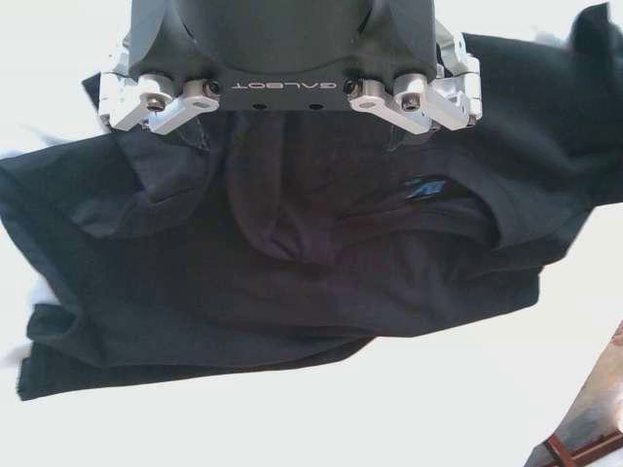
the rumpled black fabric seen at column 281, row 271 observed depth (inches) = 13
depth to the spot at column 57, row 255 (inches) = 10
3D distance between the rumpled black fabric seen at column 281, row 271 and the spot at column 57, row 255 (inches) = 6
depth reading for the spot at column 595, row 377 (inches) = 98
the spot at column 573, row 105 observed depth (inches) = 12
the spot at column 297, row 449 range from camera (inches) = 19
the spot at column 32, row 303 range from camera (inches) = 10
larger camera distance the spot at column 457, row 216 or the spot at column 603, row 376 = spot at column 603, row 376
